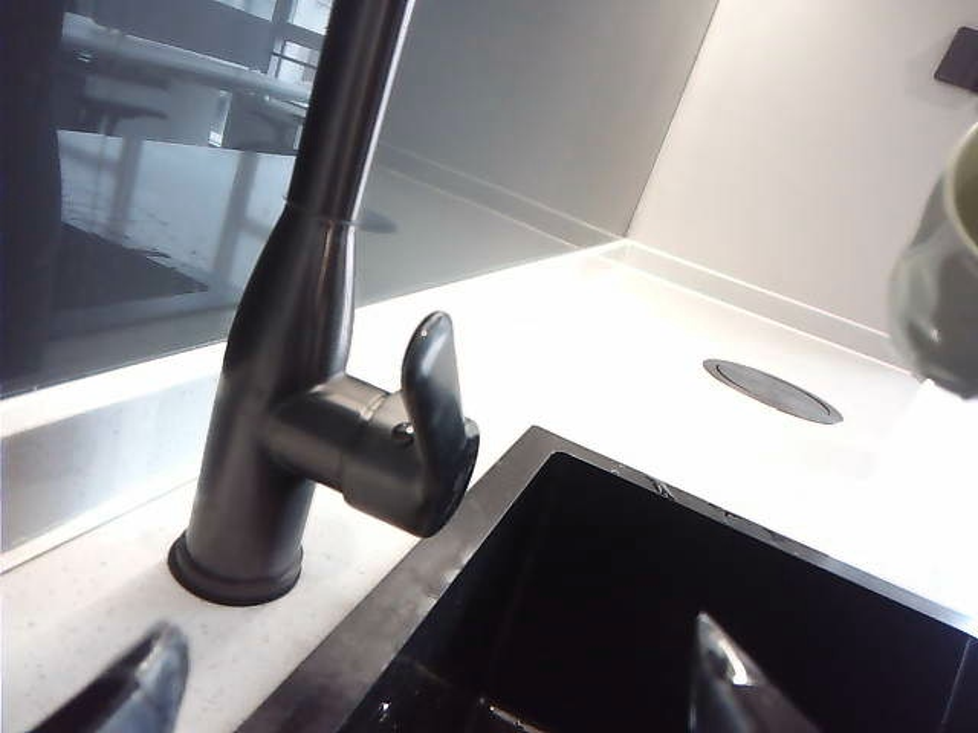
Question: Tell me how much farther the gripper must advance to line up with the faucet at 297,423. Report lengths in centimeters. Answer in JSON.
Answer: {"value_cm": 12.9}

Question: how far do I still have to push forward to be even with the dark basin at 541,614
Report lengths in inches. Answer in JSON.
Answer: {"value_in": 10.9}

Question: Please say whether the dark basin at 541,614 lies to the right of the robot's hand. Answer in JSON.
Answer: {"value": true}

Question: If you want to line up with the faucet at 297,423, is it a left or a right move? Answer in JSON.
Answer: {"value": "left"}

